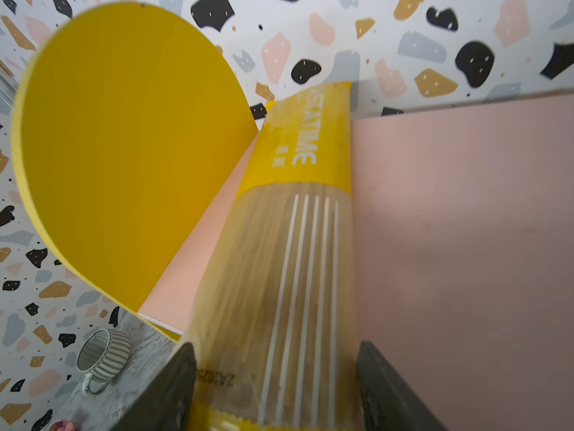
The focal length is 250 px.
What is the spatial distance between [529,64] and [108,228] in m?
0.367

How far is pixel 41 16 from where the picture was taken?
0.374 meters

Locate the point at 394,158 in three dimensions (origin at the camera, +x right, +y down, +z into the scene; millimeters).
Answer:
(76, -38, 185)

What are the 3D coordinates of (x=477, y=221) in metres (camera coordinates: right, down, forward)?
(0.097, 0.003, 0.136)

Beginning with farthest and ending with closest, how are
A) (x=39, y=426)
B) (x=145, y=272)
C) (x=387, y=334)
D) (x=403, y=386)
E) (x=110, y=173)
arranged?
(x=39, y=426), (x=145, y=272), (x=110, y=173), (x=387, y=334), (x=403, y=386)

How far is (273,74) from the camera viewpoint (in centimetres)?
32.7

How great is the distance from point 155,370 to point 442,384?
0.652 meters

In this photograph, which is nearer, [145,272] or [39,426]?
[145,272]

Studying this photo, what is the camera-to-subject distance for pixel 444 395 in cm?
9.7

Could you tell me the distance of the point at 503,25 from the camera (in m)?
0.229

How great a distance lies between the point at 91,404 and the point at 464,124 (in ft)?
2.710

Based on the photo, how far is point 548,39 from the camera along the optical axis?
0.226 m

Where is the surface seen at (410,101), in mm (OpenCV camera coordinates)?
(141, -123, 298)

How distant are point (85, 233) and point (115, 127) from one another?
0.059 m

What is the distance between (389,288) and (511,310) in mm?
45

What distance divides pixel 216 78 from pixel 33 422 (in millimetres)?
879

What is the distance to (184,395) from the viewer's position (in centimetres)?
8.1

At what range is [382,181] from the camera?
17.4 cm

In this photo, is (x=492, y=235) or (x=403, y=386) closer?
(x=403, y=386)

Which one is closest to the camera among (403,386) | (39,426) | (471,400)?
(403,386)

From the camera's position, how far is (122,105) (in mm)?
147

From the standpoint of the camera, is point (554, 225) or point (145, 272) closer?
point (554, 225)

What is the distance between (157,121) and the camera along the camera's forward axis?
16.7cm
